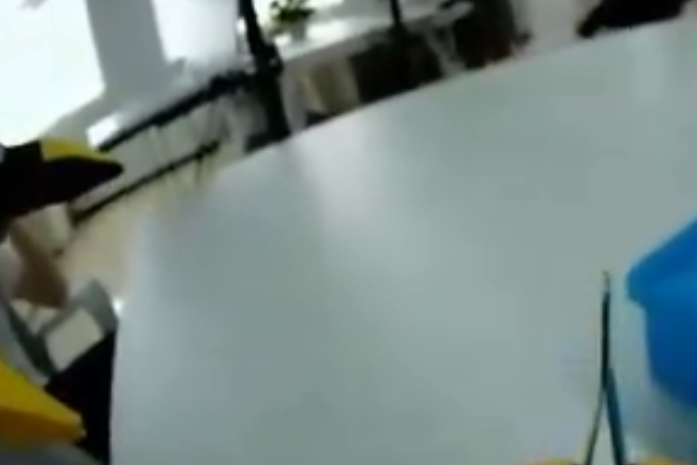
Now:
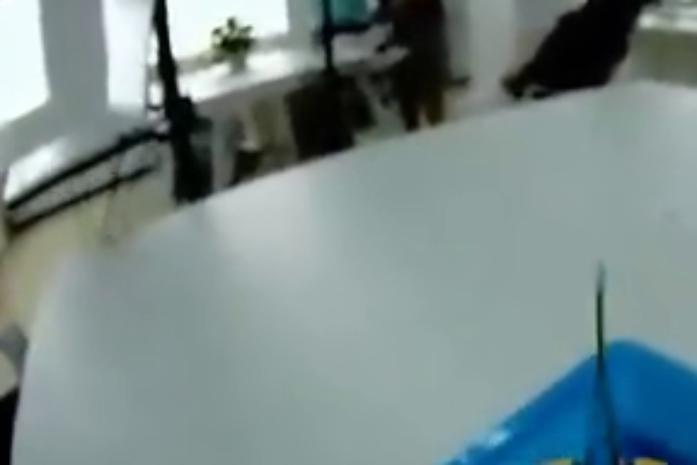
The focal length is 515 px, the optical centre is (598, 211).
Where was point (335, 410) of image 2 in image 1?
[482, 273]
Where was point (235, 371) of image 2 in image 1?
[369, 256]
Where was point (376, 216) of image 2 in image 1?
[486, 126]
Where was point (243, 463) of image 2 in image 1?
[388, 329]
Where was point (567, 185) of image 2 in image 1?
[666, 92]
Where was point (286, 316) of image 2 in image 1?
[414, 208]
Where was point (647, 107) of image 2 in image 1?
out of view
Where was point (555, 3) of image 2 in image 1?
out of view
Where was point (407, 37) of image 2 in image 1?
out of view
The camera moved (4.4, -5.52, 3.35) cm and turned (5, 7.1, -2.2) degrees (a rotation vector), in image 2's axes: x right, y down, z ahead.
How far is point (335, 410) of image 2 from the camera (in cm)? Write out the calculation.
Match in image 1: (482, 273)
Lens distortion: too large to triangulate
Depth: about 25.4 cm
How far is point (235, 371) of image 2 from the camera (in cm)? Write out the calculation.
Match in image 1: (369, 256)
Lens distortion: too large to triangulate
Depth: about 27.0 cm
